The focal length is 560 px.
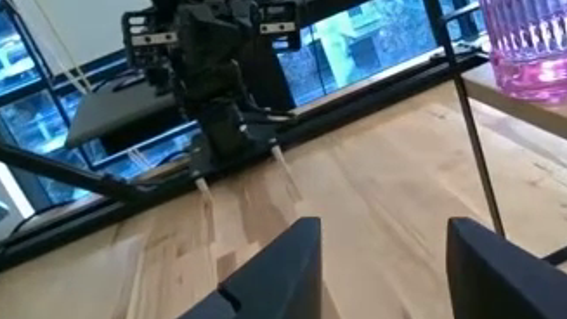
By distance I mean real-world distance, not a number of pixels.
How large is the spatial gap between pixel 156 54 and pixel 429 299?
359 millimetres

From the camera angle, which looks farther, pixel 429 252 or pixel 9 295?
pixel 9 295

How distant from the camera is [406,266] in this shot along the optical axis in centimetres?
42.2

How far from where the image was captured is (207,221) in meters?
0.659

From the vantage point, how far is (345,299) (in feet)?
1.369

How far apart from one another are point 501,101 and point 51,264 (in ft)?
2.058

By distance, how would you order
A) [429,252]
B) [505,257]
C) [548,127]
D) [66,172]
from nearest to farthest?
[505,257], [548,127], [429,252], [66,172]

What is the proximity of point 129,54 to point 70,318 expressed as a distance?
0.863 feet

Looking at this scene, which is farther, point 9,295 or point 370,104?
point 370,104

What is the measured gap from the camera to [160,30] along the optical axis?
57.6cm

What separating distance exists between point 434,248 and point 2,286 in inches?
21.57

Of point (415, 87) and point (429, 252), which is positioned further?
point (415, 87)

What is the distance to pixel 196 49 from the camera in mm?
560

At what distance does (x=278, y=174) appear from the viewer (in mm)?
702

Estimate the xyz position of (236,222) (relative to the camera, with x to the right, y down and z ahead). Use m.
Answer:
(-0.049, 0.068, 0.620)

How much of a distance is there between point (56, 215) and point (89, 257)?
0.178 metres

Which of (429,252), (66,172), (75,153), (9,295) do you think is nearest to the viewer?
(429,252)

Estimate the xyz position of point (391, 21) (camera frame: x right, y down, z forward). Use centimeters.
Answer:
(69.2, -88.1, 351.2)

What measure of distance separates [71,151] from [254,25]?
65.0 cm

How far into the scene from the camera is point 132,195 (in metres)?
0.768

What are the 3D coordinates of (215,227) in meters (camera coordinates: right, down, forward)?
(-0.072, 0.074, 0.627)

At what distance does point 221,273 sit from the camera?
1.746 feet

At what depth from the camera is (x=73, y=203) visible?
0.859 meters
